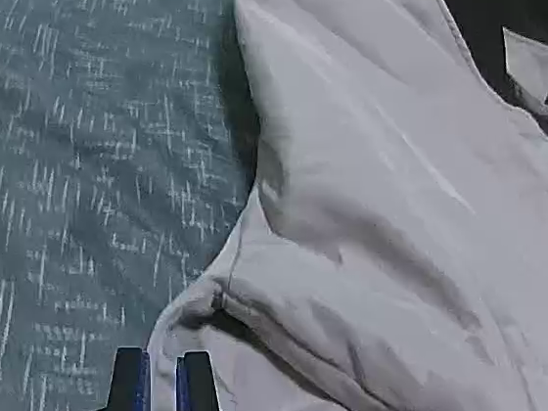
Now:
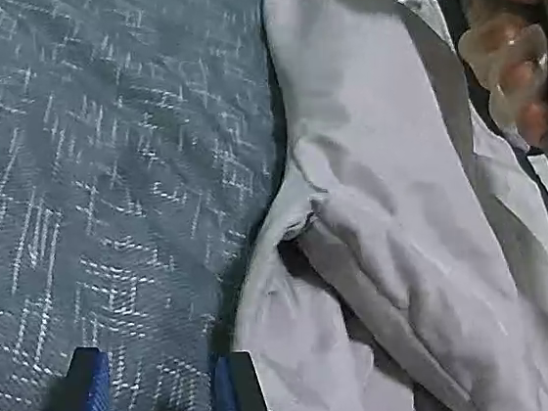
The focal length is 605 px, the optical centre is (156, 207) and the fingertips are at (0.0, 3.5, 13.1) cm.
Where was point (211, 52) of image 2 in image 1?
[179, 85]
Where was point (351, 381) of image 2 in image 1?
out of view
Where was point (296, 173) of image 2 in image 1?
[241, 221]
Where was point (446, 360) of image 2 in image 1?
out of view
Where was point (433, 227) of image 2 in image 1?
[385, 263]
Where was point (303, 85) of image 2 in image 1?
[267, 108]
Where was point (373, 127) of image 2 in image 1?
[320, 161]
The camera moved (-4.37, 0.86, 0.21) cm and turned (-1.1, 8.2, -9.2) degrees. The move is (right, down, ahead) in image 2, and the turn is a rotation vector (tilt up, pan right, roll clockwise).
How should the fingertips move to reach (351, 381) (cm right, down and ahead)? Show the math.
Match in image 1: out of view, so can't triangulate
Depth ≈ 16.1 cm
Right of the camera ≈ 5.6 cm
Down from the camera ≈ 5.0 cm
From the fingertips = (right, down, depth) - fingertips = (5.6, 5.0, 16.1) - (0.0, 3.5, 13.1) = (5.6, 1.5, 3.0) cm
Is that point where the fingertips would close? no
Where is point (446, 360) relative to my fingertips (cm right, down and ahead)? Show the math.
Match in image 1: out of view, so can't triangulate
Depth ≈ 16.4 cm
Right of the camera ≈ 8.8 cm
Down from the camera ≈ 4.6 cm
From the fingertips = (right, down, depth) - fingertips = (8.8, 4.6, 16.4) - (0.0, 3.5, 13.1) = (8.8, 1.1, 3.3) cm
Is that point where the fingertips would close? no
